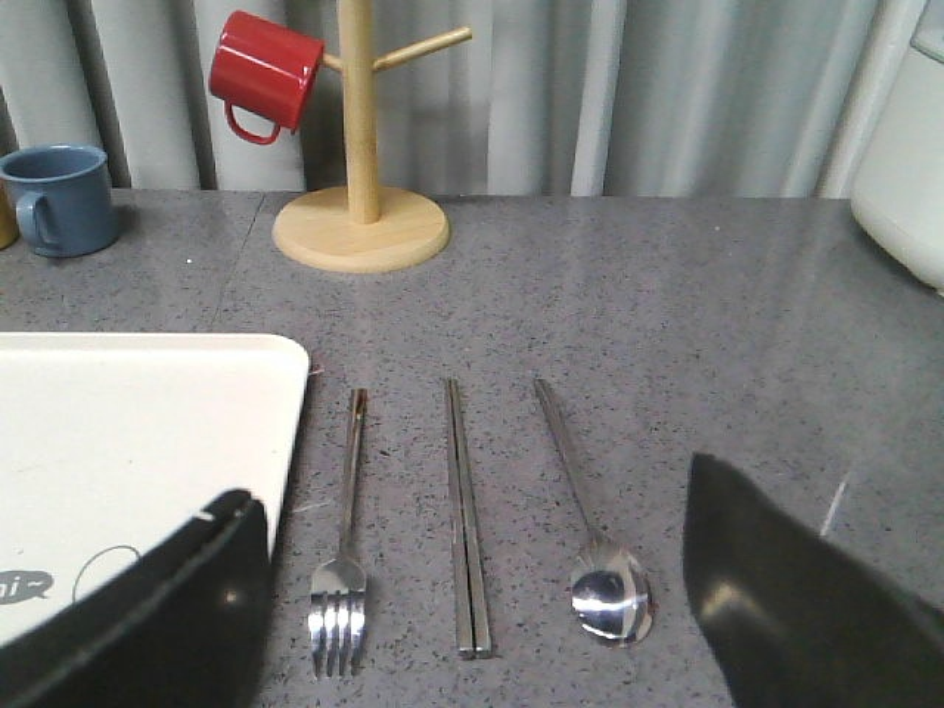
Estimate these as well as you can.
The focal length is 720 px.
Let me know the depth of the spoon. 0.332 m
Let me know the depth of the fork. 0.326 m
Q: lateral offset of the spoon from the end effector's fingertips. 0.061 m right
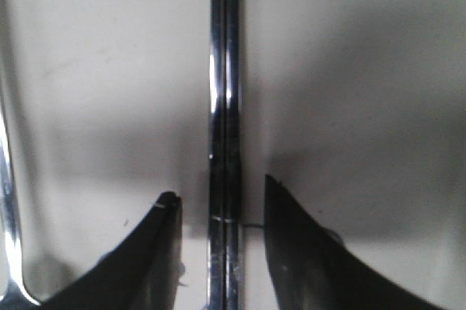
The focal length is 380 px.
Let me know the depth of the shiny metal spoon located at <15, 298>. 0.128 m
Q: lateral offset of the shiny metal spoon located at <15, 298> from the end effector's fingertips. 0.070 m left
